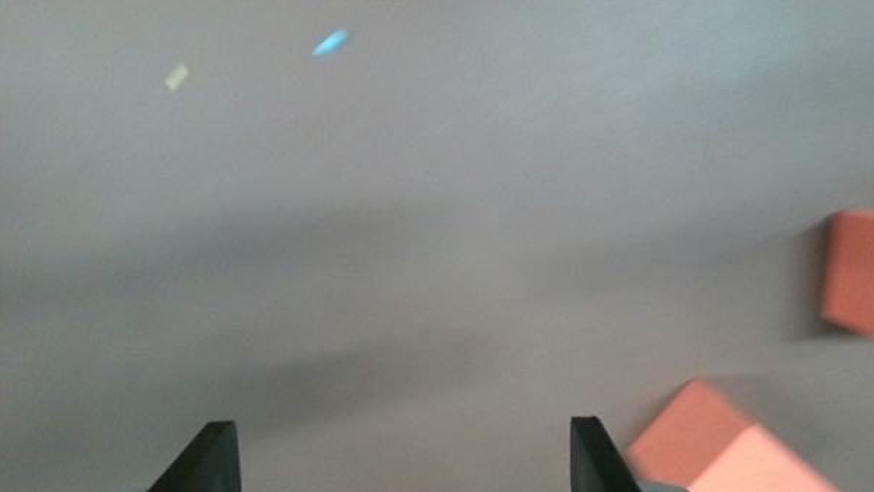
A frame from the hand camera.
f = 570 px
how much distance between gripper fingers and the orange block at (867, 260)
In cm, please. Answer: 27.4 cm
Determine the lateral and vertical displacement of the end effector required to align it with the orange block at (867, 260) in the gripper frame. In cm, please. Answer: 23.8 cm right, 2.2 cm up
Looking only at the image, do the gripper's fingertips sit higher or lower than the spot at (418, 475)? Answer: higher
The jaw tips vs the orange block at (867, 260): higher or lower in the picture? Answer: lower
